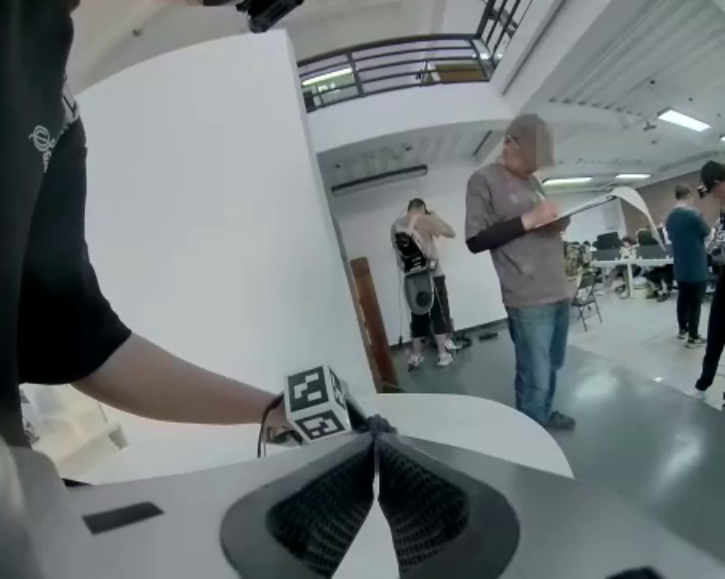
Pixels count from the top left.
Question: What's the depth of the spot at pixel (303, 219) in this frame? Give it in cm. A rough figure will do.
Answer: 65 centimeters

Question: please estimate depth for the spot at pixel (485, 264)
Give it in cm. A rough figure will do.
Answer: 312 centimeters

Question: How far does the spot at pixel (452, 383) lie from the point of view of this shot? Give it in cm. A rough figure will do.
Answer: 200 centimeters

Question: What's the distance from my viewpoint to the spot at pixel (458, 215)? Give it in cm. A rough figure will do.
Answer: 316 centimeters

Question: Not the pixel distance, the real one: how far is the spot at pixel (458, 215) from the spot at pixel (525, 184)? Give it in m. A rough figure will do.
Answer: 2.47 meters

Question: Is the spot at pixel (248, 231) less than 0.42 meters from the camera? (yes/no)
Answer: no

